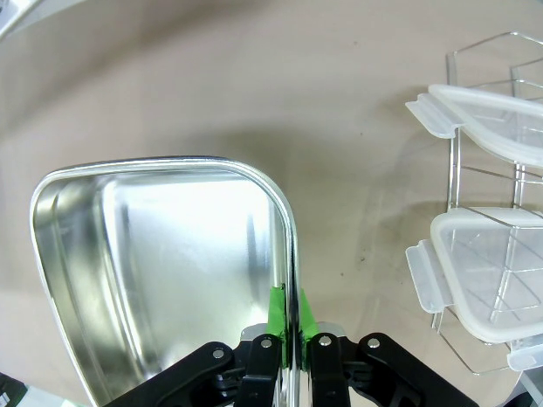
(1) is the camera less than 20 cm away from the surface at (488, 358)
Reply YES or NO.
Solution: NO.
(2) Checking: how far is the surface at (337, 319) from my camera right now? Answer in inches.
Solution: 12.6 in.
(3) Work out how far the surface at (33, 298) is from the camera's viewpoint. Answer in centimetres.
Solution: 35.4 cm.
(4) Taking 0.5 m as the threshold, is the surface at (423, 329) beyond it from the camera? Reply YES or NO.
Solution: NO.
